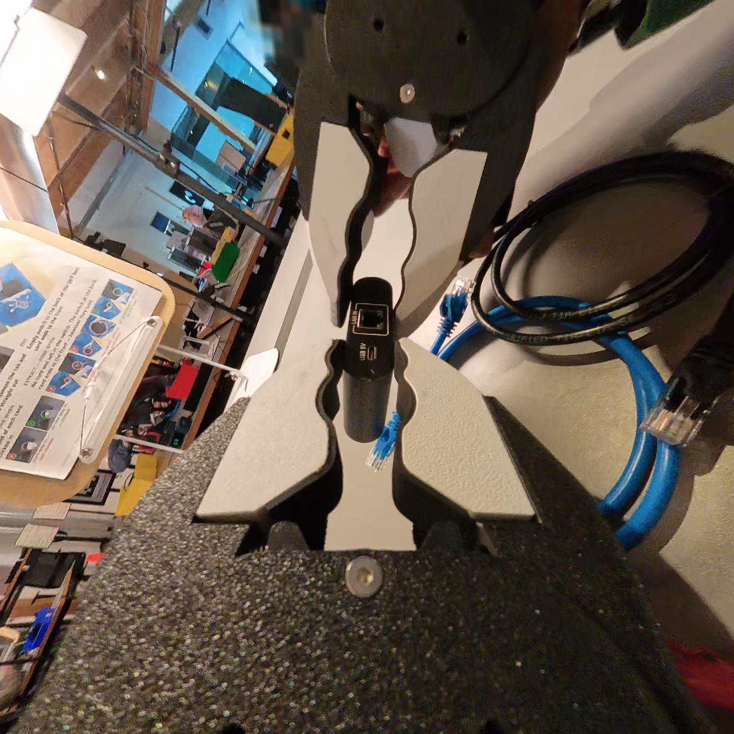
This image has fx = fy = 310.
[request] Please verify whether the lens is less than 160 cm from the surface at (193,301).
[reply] nope
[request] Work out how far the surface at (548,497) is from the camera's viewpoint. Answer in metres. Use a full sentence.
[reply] The range from the camera to the surface at (548,497) is 0.066 m.
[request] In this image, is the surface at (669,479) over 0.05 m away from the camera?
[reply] yep
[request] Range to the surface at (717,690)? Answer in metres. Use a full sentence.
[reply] In camera coordinates, the surface at (717,690) has a depth of 0.082 m.
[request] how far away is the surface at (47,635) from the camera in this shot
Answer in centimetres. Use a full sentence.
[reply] The surface at (47,635) is at a depth of 260.6 cm.
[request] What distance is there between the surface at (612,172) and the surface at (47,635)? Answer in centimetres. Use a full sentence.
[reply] The surface at (612,172) and the surface at (47,635) sit about 442.9 cm from each other.
